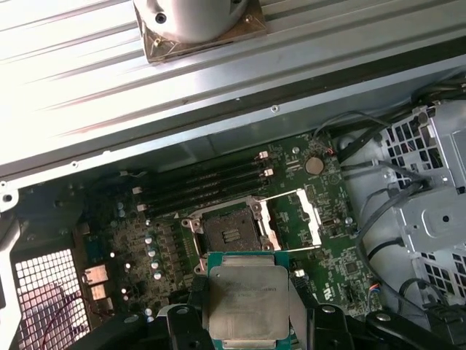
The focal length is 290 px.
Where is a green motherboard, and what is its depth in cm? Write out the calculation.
Position in the image: (275, 196)
Endpoints: (107, 272), (355, 220)
Apparent size = sqrt((355 - 107)**2 + (272 - 220)**2) = 253 px
Actual size ~ 28.5 cm
Depth = focal length * actual size / apparent size = 290 * 28.5 / 253 = 32.7 cm
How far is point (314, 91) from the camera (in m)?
0.191
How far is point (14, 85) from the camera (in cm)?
37.0
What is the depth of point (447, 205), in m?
0.249
